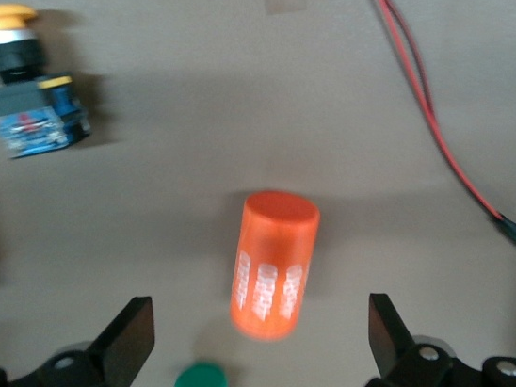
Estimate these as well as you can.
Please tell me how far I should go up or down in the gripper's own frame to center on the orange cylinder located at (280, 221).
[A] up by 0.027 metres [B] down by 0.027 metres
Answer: [A] up by 0.027 metres
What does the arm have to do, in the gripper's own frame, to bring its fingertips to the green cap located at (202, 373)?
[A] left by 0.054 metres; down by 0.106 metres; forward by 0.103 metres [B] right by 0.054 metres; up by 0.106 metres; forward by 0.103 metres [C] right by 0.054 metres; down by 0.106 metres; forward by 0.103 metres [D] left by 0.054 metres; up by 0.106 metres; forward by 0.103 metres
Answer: [A] left by 0.054 metres; down by 0.106 metres; forward by 0.103 metres
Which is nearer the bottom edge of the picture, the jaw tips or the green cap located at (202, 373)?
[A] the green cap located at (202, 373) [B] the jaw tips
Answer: [A] the green cap located at (202, 373)
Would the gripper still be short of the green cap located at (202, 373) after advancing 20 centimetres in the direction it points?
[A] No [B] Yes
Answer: [A] No
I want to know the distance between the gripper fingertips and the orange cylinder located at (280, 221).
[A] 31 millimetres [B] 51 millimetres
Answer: [B] 51 millimetres
